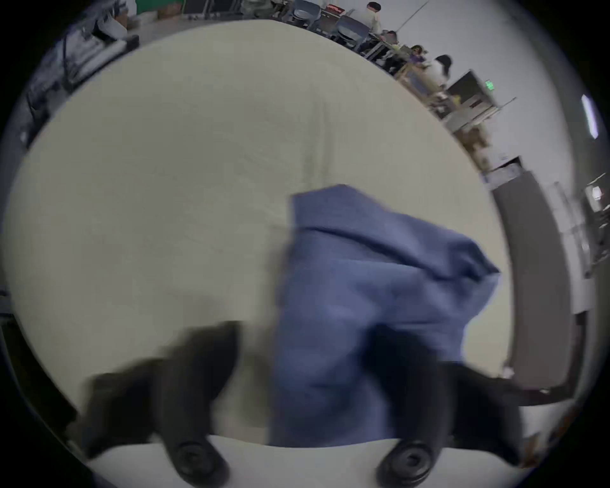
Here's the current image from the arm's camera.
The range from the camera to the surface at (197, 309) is 111 mm.
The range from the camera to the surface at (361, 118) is 263 mm.
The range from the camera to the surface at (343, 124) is 234 mm.
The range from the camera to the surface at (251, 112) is 177 mm.
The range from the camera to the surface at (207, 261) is 123 mm.
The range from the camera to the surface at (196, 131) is 145 mm.
